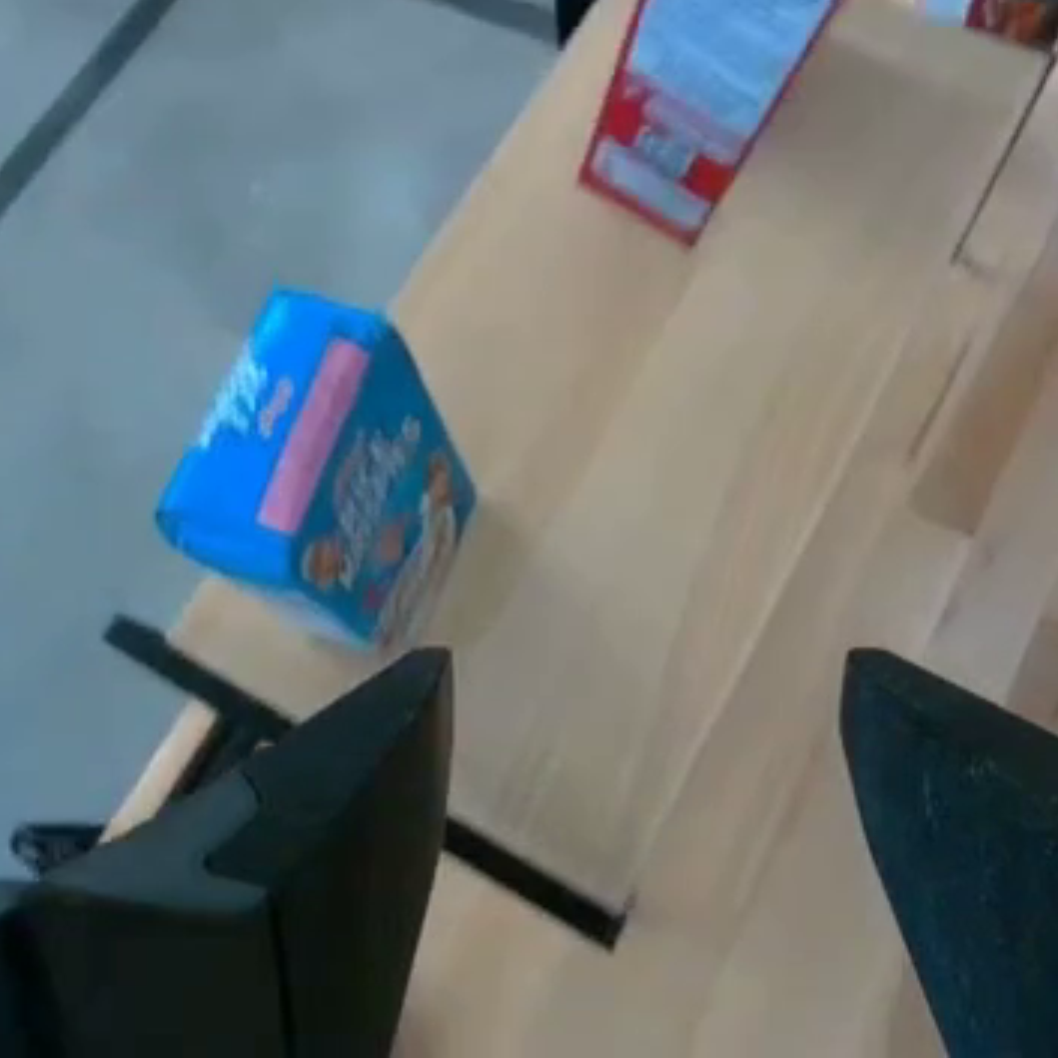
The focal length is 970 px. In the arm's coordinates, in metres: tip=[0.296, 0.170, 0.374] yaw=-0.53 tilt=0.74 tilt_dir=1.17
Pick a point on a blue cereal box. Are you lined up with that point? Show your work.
Blue cereal box: pixel (316, 502)
Where the gripper would land if lowered vertically: (688, 869)
Offset right in the image ≈ -0.090 m
Offset up in the image ≈ 0.076 m
Image right, in the arm's axes = (cos(yaw), sin(yaw)) = (cos(-0.53), sin(-0.53)) = (0.863, -0.506)
Image up, in the arm's axes = (-sin(yaw), cos(yaw)) = (0.506, 0.863)
Move = offset right × image right + offset up × image up = -0.090 × (0.863, -0.506) + 0.076 × (0.506, 0.863) = (-0.039, 0.111) m
Goal = tip + move = (0.296, 0.170) + (-0.039, 0.111) = (0.257, 0.281) m
Length of the move = √((-0.039)² + 0.111²) = 0.118 m
Lined up (within 0.02 m)? 0.118 ≥ 0.02, so no
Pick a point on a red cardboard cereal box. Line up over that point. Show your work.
Red cardboard cereal box: pixel (723, 34)
Where the gripper would land if lowered vertically: (688, 869)
Offset right in the image ≈ 0.018 m
Offset up in the image ≈ 0.171 m
Image right, in the arm's axes = (cos(yaw), sin(yaw)) = (cos(-0.53), sin(-0.53)) = (0.863, -0.506)
Image up, in the arm's axes = (-sin(yaw), cos(yaw)) = (0.506, 0.863)
Move = offset right × image right + offset up × image up = 0.018 × (0.863, -0.506) + 0.171 × (0.506, 0.863) = (0.102, 0.138) m
Goal = tip + move = (0.296, 0.170) + (0.102, 0.138) = (0.398, 0.308) m
Length of the move = √(0.102² + 0.138²) = 0.172 m
Already lined up (within 0.02 m)? 0.172 ≥ 0.02, so no
